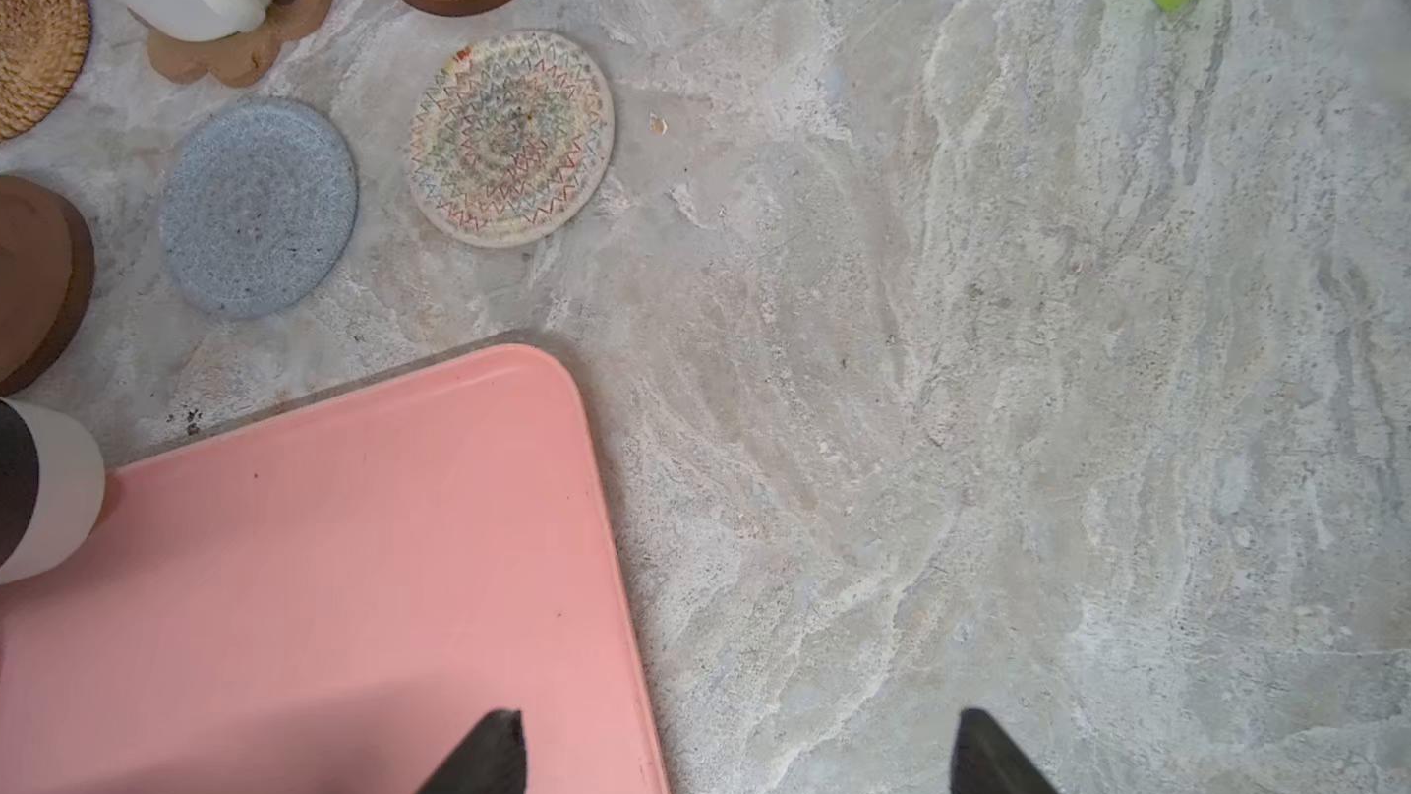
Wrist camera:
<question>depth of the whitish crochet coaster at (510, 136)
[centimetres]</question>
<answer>32.3 centimetres</answer>
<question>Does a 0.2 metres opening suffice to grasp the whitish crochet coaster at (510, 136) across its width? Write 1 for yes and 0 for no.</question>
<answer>1</answer>
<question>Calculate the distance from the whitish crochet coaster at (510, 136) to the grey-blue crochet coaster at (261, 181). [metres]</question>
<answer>0.130 metres</answer>
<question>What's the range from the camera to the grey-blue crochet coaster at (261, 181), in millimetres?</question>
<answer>333 millimetres</answer>
